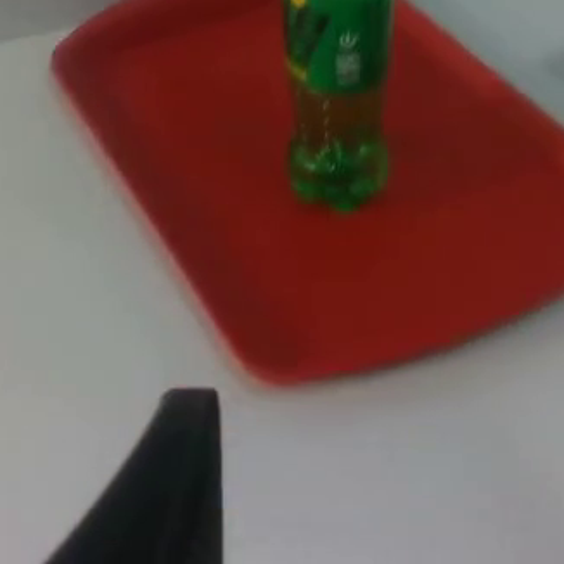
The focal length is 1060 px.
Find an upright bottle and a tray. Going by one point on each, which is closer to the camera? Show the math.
Upright bottle: pixel (338, 11), depth: about 52.0 cm
Tray: pixel (450, 272), depth: about 58.2 cm
Comparison: 52.0 < 58.2
Answer: upright bottle
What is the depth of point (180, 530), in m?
0.099
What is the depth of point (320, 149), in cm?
59.9
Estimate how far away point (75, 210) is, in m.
0.637
